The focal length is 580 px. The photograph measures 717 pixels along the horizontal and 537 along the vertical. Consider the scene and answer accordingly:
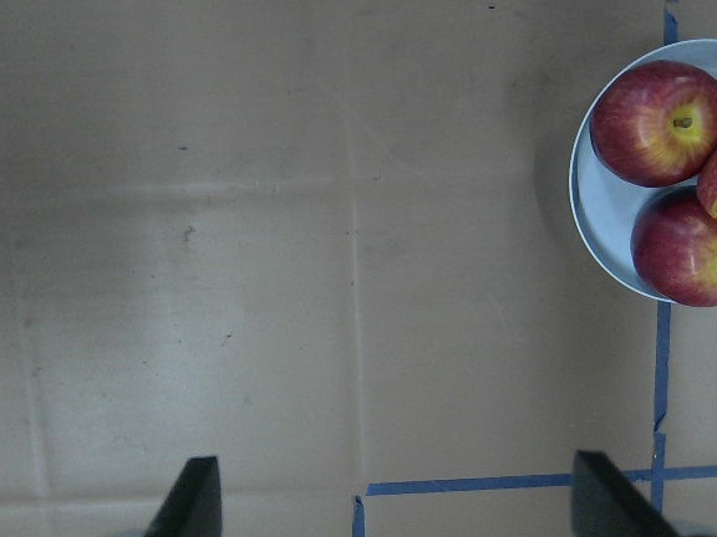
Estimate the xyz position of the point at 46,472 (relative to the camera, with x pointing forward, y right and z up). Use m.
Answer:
(0.445, -0.242, -0.159)

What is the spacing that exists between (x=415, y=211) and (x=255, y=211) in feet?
0.38

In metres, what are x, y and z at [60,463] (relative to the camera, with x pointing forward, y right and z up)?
(0.444, -0.231, -0.151)

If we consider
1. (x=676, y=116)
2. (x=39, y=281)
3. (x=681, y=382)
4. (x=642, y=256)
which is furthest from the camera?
(x=681, y=382)

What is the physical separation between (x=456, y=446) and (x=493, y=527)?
0.248 feet

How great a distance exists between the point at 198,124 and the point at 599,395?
1.196ft

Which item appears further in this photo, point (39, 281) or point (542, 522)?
point (542, 522)

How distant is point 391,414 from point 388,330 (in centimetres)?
6.7

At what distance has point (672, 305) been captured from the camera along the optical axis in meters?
0.44

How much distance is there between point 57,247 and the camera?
0.42m

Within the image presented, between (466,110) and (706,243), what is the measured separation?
179 millimetres

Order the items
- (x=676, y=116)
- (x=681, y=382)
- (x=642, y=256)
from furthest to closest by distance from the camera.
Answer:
1. (x=681, y=382)
2. (x=642, y=256)
3. (x=676, y=116)

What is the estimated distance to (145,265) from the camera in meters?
0.42

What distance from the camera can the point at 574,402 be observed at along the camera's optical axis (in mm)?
451

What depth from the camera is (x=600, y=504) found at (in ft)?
0.42

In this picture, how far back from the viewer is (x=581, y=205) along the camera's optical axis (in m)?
0.42

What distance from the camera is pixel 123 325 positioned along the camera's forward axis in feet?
1.41

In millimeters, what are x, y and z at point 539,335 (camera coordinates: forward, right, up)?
(442, 138, -51)

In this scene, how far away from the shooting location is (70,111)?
1.340 ft

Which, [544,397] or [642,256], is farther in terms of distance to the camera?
[544,397]

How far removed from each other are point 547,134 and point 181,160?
0.27m

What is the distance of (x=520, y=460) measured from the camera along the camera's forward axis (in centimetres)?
45.6
